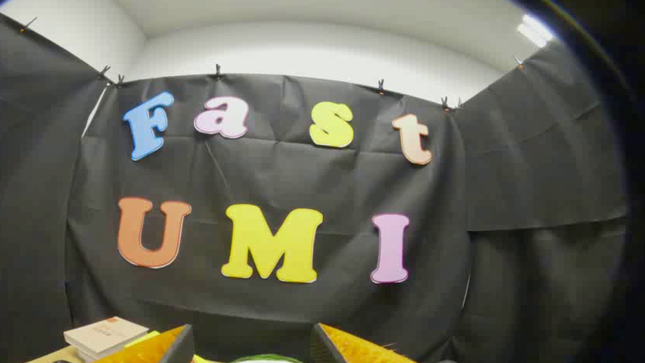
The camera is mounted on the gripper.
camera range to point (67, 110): 25 inches
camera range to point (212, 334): 26 inches
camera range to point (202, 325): 26 inches
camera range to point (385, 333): 32 inches
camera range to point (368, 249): 35 inches
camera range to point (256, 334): 28 inches
